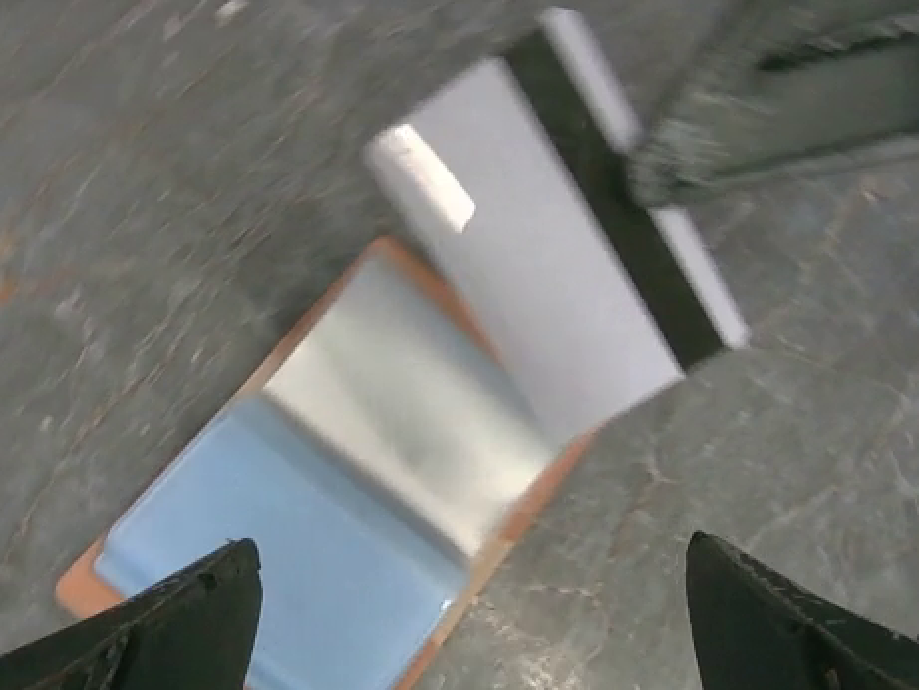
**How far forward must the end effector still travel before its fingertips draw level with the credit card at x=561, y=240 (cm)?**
around 6.7 cm

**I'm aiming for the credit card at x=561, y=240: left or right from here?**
right

